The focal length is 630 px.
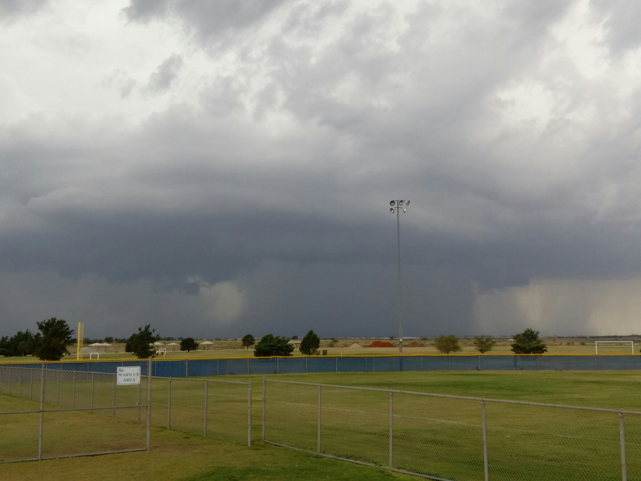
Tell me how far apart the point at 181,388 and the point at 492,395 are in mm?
18458

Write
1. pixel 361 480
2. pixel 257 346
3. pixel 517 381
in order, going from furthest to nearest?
pixel 257 346
pixel 517 381
pixel 361 480

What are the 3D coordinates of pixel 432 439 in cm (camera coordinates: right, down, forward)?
(338, 600, 1905)

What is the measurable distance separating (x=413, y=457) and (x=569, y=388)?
82.8 feet

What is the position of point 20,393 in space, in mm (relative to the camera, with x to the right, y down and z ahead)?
(-16182, 8278, 34094)

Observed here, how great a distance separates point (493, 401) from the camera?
13203 mm

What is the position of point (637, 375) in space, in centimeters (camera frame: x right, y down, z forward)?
(2612, 1108, 5203)

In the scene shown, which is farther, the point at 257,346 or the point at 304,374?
the point at 257,346

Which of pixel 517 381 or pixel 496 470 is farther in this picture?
pixel 517 381

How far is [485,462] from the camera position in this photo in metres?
12.3

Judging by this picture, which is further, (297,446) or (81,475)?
(297,446)

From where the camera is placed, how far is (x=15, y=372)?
39.0m

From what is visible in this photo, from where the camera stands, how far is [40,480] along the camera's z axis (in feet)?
45.0

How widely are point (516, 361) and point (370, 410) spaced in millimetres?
38505

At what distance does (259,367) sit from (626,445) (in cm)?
3754

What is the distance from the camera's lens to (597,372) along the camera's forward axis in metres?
54.8

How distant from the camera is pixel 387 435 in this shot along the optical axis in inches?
778

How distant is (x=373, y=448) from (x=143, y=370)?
32.6 m

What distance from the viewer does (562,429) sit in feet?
68.9

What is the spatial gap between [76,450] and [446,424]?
1221 cm

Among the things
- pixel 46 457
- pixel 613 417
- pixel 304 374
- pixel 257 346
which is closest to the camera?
pixel 46 457

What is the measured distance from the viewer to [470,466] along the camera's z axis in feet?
48.9

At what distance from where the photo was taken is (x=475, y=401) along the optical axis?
1175 inches
